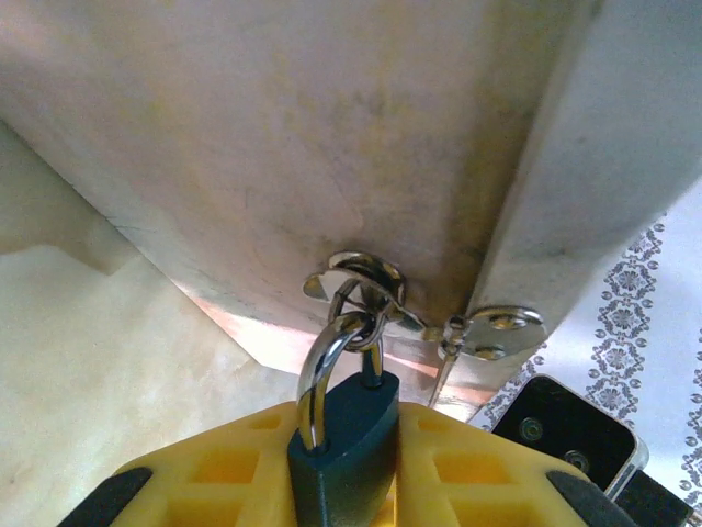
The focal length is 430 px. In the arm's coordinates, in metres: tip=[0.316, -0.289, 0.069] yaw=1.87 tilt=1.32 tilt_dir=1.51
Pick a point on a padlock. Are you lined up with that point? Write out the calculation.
Padlock: pixel (343, 439)
Where the gripper would land if it went straight down: (133, 365)
Offset right in the picture ≈ -0.012 m (as if seen from straight overhead; perspective puts the point's pixel right of the landing spot)
Offset up in the picture ≈ 0.023 m (as if seen from straight overhead; perspective puts the point's pixel below the landing spot)
Picture right, in the arm's axes = (cos(yaw), sin(yaw)) = (cos(1.87), sin(1.87)) = (-0.295, 0.956)
Picture up, in the arm's axes = (-sin(yaw), cos(yaw)) = (-0.956, -0.295)
Move = offset right × picture right + offset up × picture up = -0.012 × (-0.295, 0.956) + 0.023 × (-0.956, -0.295) = (-0.018, -0.018) m
Target = tip + move = (0.316, -0.289) + (-0.018, -0.018) = (0.298, -0.307) m
Length of the move = √((-0.018)² + (-0.018)²) = 0.025 m
Lined up (within 0.02 m)? 0.025 ≥ 0.02, so no
